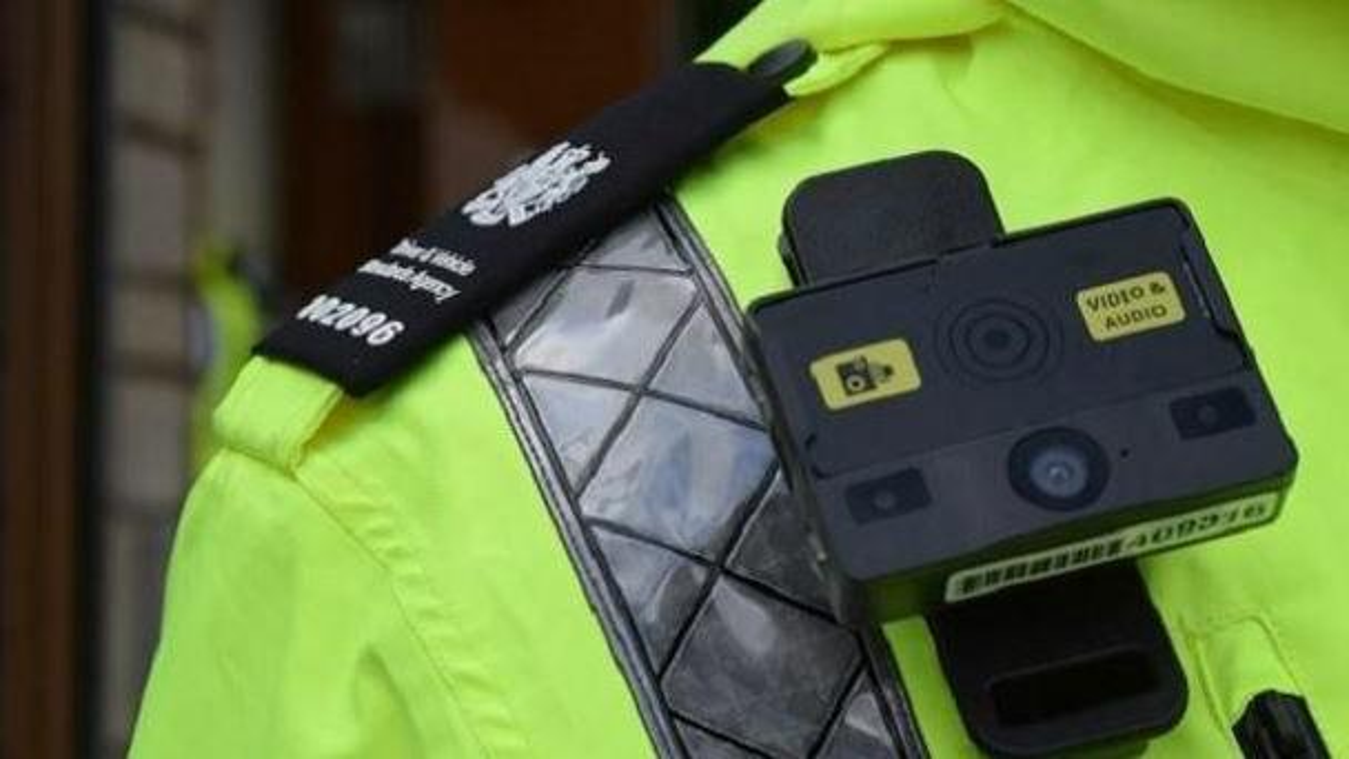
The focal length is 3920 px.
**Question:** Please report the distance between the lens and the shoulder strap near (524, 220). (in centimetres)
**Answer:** approximately 80 cm

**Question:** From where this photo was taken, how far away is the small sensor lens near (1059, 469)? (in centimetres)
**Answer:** approximately 72 cm

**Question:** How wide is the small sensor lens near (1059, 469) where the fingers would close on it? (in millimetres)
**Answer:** approximately 18 mm

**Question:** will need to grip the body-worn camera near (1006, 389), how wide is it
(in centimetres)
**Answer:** approximately 7 cm

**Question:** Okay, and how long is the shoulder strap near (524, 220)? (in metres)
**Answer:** approximately 0.12 m

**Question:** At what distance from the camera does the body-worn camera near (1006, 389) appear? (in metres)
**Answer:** approximately 0.73 m

